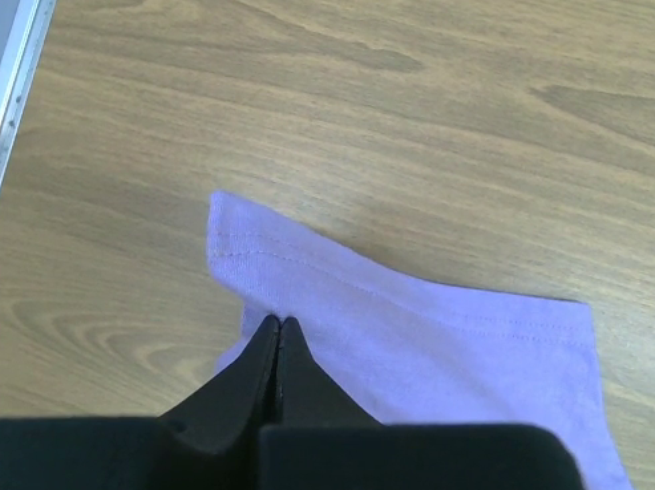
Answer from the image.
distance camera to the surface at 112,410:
10 in.
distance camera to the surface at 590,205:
9 in.
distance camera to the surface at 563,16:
9 in.
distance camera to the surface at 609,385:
9 in.
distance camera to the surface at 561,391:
9 in.
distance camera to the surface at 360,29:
10 in.
